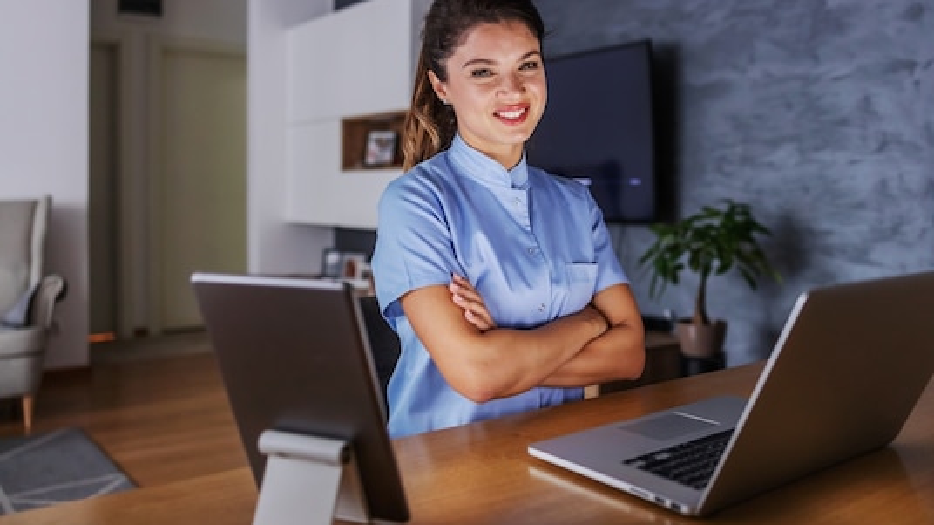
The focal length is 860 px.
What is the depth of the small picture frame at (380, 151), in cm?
498.4
